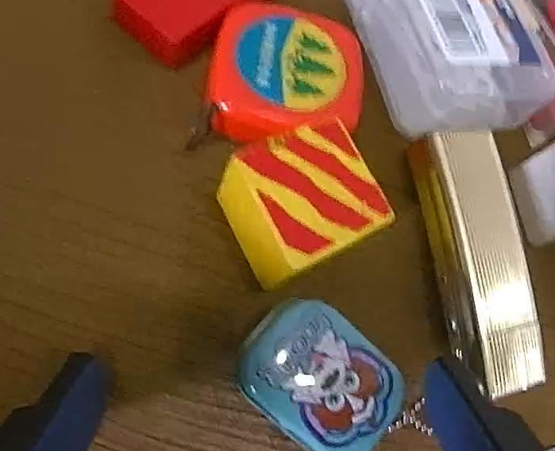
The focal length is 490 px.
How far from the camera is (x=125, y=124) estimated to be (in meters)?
0.120

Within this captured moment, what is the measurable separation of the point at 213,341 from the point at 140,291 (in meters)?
0.021

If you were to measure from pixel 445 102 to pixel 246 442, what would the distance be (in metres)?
0.097

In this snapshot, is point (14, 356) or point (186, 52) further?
point (186, 52)

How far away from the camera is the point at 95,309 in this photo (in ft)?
0.349

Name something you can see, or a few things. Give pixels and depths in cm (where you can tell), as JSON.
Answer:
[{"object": "gold case", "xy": [483, 250], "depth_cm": 11.8}, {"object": "yellow-red striped block", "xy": [309, 202], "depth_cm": 9.9}, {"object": "orange tape measure", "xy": [285, 71], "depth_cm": 11.5}, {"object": "blue cartoon keychain tin", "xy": [322, 402], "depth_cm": 9.9}, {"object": "clear plastic box", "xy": [436, 16]}]

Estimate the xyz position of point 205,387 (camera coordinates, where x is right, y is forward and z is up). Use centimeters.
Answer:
(-1.6, 10.8, -3.7)

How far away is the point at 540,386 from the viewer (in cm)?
13.0

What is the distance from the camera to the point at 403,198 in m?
0.133

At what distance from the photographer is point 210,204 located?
0.119m

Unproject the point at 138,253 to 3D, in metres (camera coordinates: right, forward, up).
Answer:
(-0.033, 0.112, -0.007)

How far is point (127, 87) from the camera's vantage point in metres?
0.122

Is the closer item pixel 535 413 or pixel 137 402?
pixel 137 402

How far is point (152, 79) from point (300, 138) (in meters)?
0.048

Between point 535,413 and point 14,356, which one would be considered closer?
point 14,356

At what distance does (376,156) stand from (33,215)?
0.302ft

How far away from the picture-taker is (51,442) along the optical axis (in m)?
0.075

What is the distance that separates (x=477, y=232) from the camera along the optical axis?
4.69 inches
